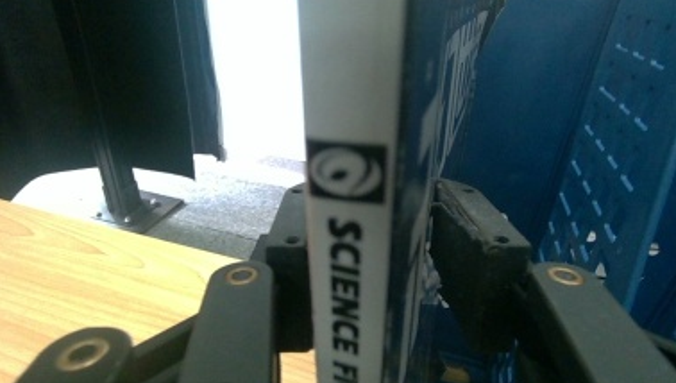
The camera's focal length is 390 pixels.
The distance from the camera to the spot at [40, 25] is 1179mm.
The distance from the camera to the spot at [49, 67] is 1228mm.
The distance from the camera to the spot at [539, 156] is 206mm.
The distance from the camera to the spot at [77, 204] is 1457mm.
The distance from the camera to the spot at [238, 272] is 69mm.
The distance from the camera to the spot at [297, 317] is 76mm.
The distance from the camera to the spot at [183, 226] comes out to 1467mm.
